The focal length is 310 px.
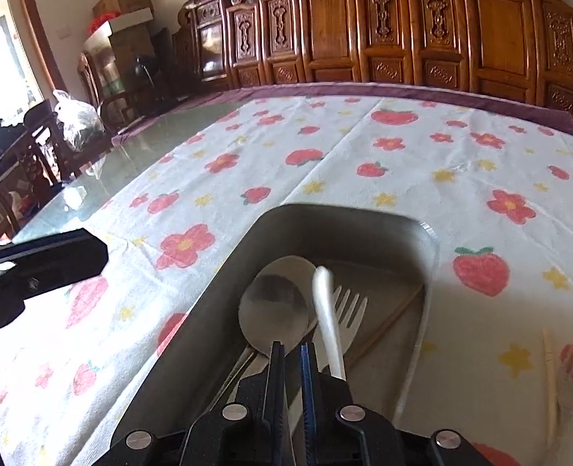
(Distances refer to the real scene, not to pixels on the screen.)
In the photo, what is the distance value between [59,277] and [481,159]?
423mm

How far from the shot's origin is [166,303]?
9.81 inches

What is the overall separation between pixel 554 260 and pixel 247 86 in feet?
5.161

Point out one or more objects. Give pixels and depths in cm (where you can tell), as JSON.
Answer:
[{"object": "metal spoon", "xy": [276, 304], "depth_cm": 19.1}, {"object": "metal tray", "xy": [423, 239], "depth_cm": 17.7}, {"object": "white plastic spoon", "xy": [328, 314]}, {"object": "chopstick", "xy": [388, 322], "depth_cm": 18.9}]

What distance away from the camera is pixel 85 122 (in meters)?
1.481

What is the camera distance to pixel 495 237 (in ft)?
0.739

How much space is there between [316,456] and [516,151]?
1.495 ft

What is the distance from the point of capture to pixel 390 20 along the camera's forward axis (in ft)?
3.134

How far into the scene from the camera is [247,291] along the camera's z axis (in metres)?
0.199

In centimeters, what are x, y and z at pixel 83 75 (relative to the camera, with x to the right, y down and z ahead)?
(-129.7, -107.9, 148.7)

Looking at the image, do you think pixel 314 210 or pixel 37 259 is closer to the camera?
pixel 37 259

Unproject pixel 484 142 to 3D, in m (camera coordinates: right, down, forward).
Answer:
(0.281, -0.142, 0.363)

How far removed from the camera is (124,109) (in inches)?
58.29

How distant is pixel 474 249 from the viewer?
22.2 cm

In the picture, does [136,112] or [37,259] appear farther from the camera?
[136,112]

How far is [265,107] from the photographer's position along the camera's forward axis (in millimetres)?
650

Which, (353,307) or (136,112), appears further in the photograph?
(136,112)

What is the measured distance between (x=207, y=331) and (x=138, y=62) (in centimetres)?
182.6
